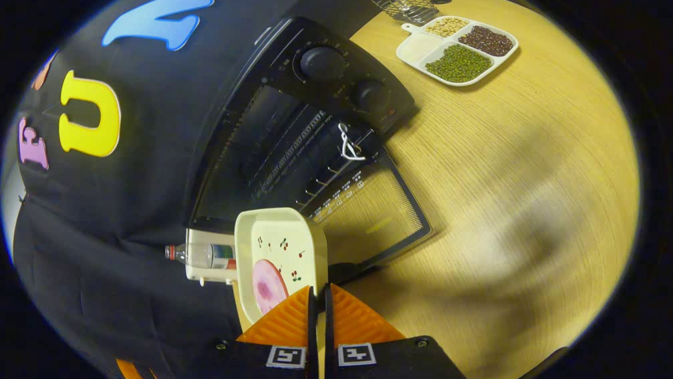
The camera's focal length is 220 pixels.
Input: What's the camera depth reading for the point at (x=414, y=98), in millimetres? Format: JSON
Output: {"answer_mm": 240}
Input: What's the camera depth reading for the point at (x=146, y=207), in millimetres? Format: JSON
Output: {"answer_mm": 533}
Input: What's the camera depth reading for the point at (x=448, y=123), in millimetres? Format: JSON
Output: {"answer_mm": 203}
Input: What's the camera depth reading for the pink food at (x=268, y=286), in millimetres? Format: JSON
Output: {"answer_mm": 181}
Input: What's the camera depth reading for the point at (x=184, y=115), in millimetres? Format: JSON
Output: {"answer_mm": 459}
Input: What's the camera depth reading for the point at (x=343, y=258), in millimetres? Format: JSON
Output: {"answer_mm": 215}
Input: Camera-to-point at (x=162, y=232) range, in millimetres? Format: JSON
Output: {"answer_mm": 619}
